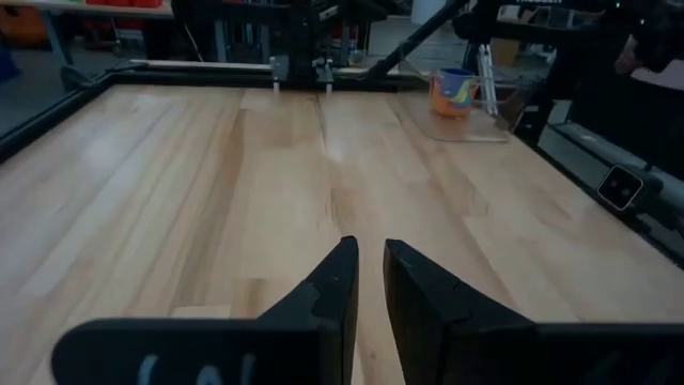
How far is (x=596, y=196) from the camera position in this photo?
43.3 centimetres

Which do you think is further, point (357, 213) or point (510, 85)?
point (510, 85)

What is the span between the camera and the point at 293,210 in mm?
374

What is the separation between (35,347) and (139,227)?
0.125m

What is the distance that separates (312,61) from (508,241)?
1.701 ft

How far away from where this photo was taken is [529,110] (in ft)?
2.627

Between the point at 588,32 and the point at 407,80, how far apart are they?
0.399 m

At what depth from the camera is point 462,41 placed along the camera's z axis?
2.474ft

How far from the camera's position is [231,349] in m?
0.035

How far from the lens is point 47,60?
11.010 feet

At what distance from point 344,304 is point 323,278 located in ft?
0.040

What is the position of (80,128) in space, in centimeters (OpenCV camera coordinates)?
(-37.9, -9.6, 49.2)

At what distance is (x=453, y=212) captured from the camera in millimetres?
394

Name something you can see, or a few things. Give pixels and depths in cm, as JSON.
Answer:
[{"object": "cups", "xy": [452, 91], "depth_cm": 57.6}, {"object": "basket", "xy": [483, 126], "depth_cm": 61.2}]

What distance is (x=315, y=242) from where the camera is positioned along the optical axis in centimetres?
33.5

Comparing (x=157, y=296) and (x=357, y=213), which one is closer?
(x=157, y=296)

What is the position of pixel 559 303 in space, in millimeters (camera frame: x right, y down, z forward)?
(185, 92, 295)

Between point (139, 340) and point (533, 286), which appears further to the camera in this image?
point (533, 286)
